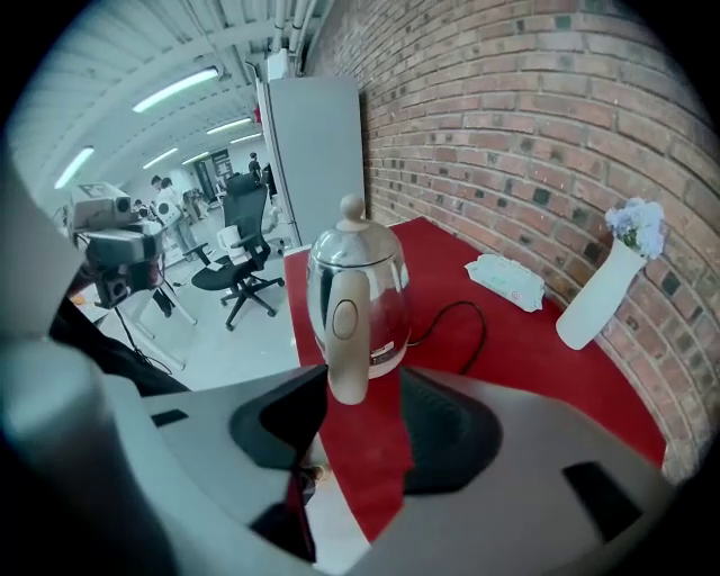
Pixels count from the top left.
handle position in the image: 345,332
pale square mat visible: no
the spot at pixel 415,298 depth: 15 inches
